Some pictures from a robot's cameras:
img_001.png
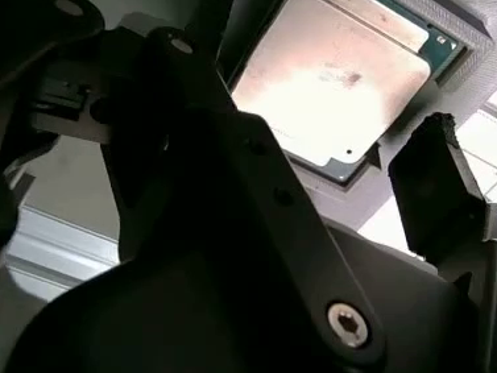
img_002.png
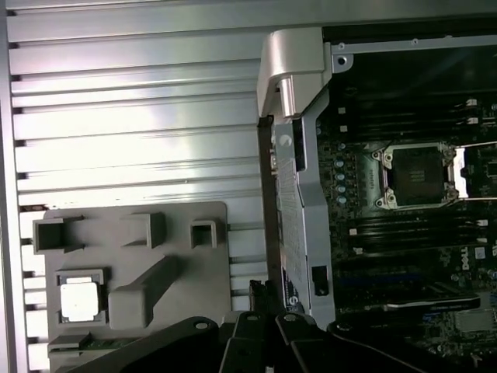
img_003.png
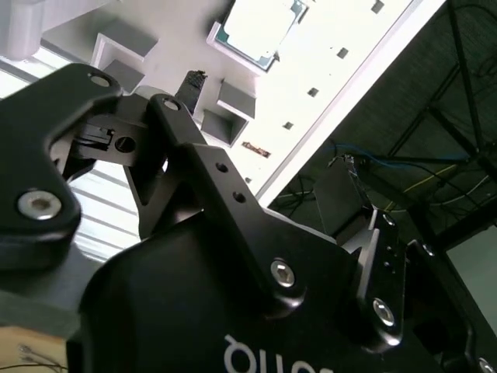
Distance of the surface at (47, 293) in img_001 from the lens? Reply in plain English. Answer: Roughly 0.24 m from the viewpoint.
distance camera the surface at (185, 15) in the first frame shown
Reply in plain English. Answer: 0.14 m from the camera.
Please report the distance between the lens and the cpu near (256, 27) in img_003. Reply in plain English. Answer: About 0.23 m.
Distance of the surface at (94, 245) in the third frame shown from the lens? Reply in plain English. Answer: Maybe 0.43 m.
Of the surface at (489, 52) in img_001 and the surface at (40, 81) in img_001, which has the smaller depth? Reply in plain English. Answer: I'd say the surface at (40, 81) in img_001.
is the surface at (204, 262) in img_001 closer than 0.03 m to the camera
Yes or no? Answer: No
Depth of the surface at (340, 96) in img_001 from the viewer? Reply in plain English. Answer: Depth: 0.14 m.
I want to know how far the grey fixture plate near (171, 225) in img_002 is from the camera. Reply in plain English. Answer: 0.37 m from the camera.
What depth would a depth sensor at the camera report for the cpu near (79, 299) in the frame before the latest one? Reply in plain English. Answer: Somewhere near 0.35 m.
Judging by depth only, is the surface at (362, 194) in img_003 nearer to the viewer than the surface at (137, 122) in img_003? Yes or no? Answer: No
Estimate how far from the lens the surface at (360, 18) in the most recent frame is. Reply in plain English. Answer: 0.24 m or so.
